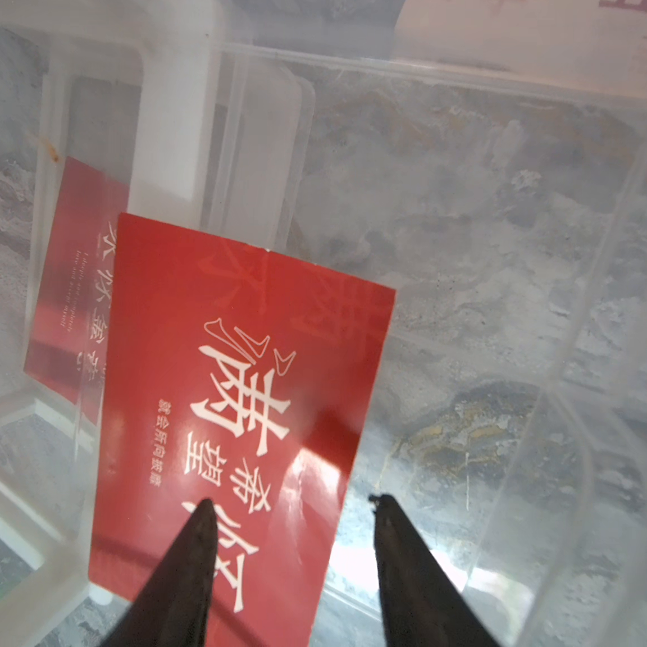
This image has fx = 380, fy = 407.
> The red card at (244, 350) within 9 cm of the fingers' ends?
Yep
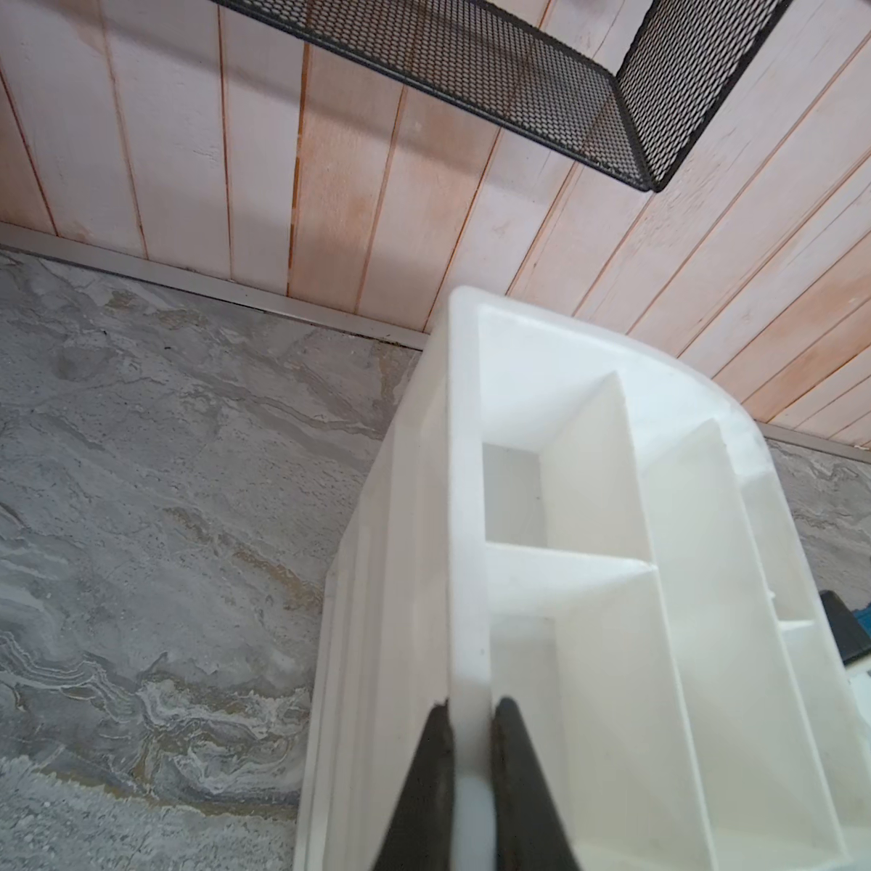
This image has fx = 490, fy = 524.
> The white organizer at (570, 564) within 3.8 cm of the fingers' ends?
Nope
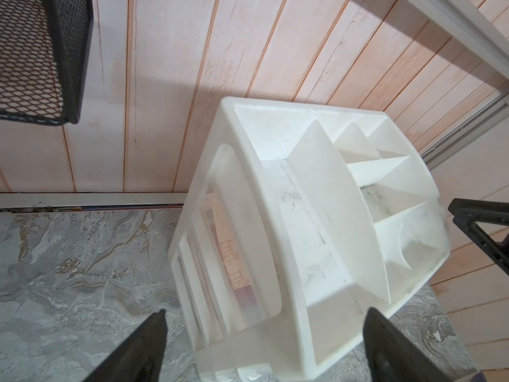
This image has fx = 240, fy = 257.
> The white organizer at (310, 237) within 22 cm of the fingers' ends?
Yep
